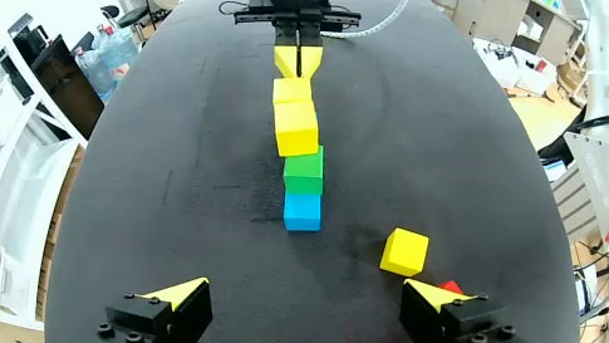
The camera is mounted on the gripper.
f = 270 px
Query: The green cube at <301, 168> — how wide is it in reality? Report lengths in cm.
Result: 3.0cm
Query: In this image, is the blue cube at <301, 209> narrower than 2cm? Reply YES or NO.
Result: NO
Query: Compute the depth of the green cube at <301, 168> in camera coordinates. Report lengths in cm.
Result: 20.3cm
